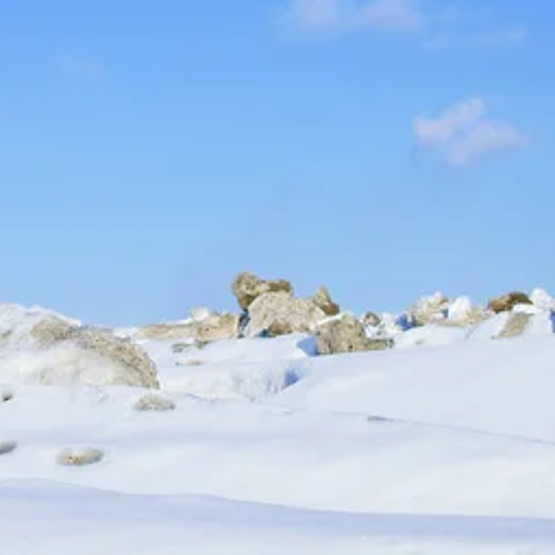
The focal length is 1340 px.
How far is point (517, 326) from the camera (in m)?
11.88
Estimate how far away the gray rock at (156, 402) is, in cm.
614.1
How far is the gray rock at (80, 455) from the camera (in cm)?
539.5
